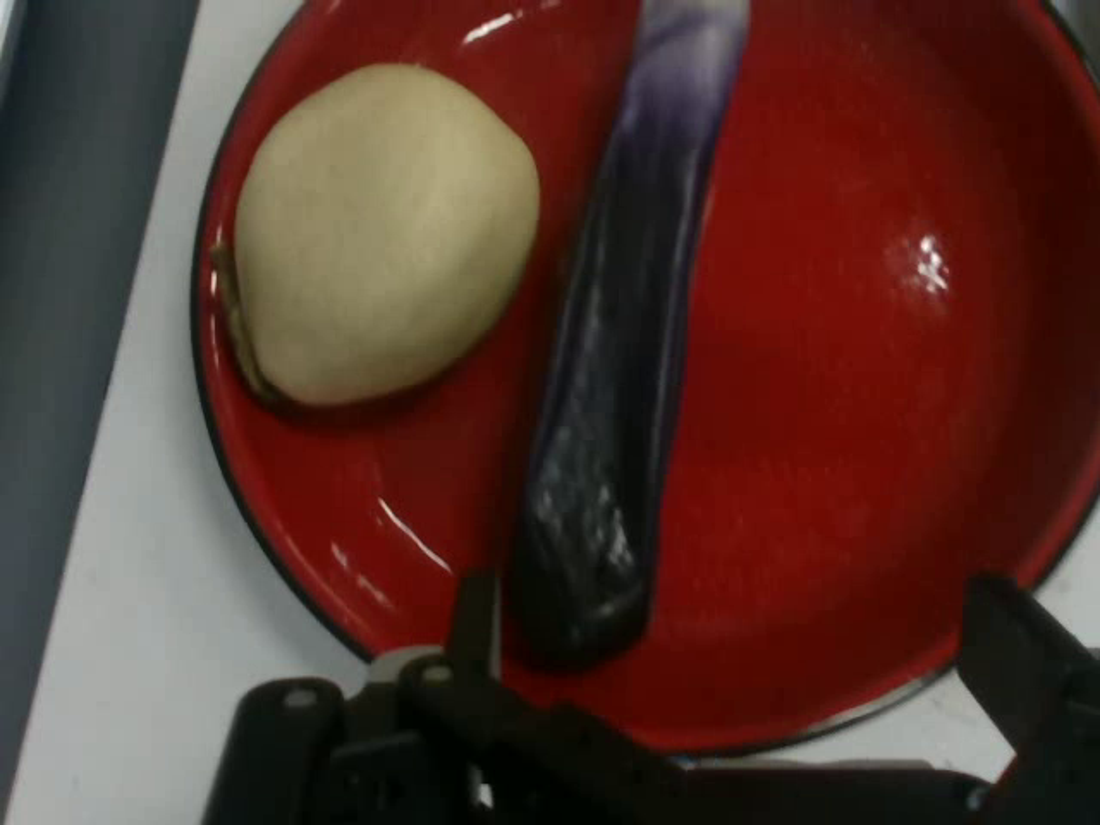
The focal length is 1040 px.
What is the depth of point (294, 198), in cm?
25.3
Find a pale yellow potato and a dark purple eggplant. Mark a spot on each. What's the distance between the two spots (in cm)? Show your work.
Pale yellow potato: at (382, 232), depth ≈ 24.8 cm
Dark purple eggplant: at (619, 396), depth ≈ 25.8 cm
Difference across the image ≈ 6.9 cm
Depth difference = 25.8 − 24.8 = 1.0 cm
Distance = √(difference across the image² + depth difference²) = √(6.9² + 1.0²) = 7.0 cm
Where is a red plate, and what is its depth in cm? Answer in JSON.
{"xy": [860, 344], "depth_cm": 28.8}
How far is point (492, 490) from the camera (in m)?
0.293
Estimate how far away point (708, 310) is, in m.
0.294
